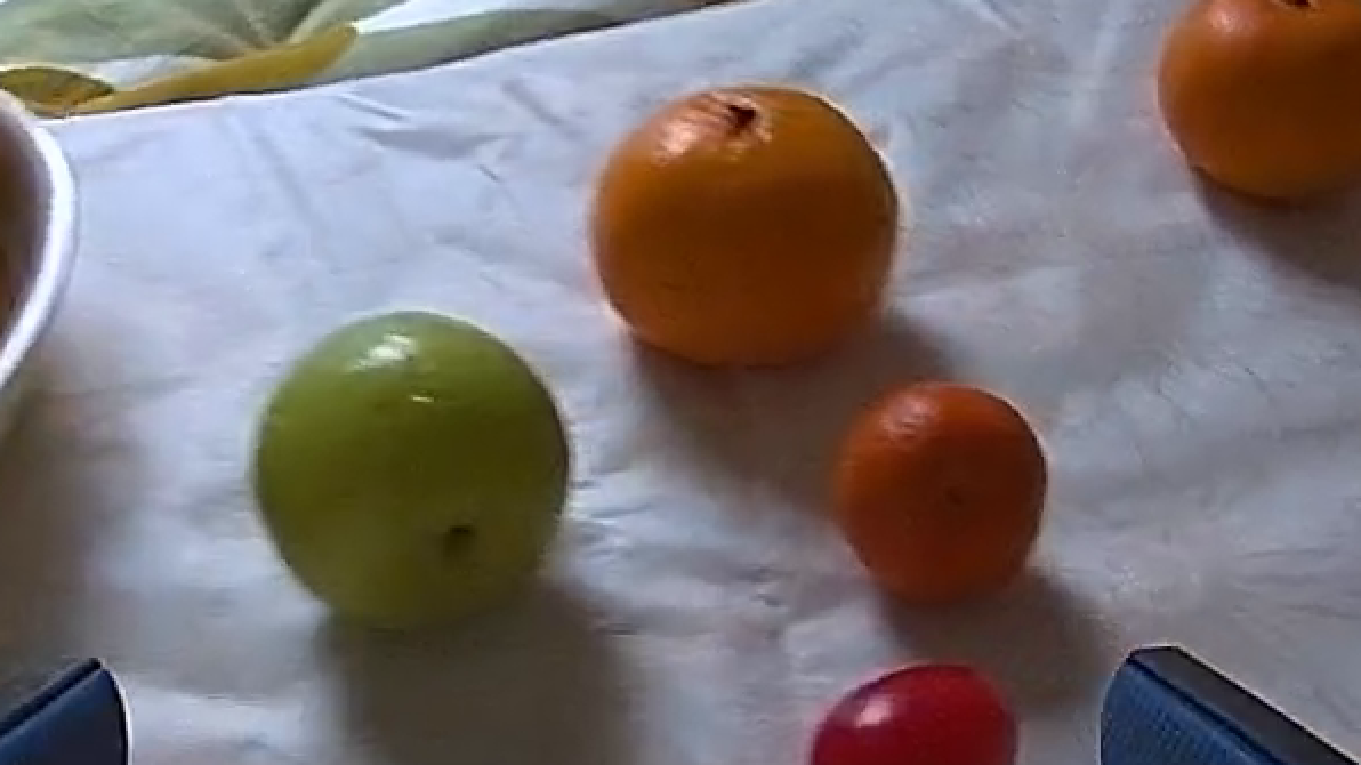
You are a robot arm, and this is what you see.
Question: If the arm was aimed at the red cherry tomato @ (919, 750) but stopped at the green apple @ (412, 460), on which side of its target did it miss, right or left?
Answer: left

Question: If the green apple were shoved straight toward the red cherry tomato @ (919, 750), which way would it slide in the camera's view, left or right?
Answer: right

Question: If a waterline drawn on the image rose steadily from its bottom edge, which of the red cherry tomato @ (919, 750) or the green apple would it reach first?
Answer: the red cherry tomato

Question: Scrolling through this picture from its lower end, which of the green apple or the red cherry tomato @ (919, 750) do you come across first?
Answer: the red cherry tomato

